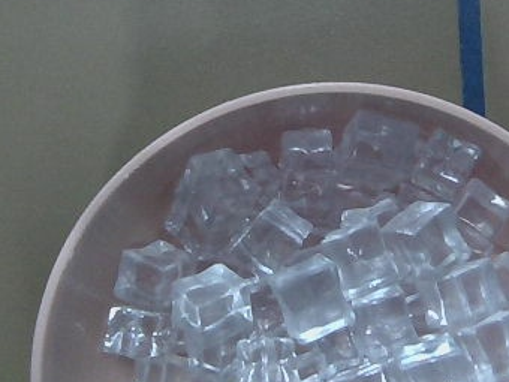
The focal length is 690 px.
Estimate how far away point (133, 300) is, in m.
0.269
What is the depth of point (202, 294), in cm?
26.8
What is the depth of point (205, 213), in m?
0.262
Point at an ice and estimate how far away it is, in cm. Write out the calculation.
Pixel: (151, 268)
Opposite edges: (136, 304), (167, 243)
Size in pixels = √((167 - 136)² + (304 - 243)²) = 68 px
True size ≈ 2.6 cm
Distance = focal length × true size / size in pixels = 690 × 2.6 / 68 = 26.4 cm
